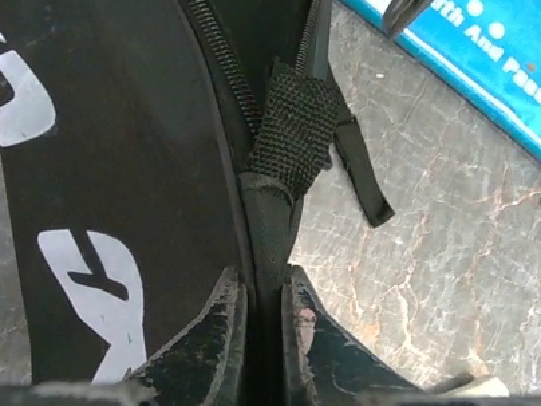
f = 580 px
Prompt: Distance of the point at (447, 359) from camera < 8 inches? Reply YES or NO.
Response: NO

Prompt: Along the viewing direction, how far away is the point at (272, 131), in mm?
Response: 134 millimetres

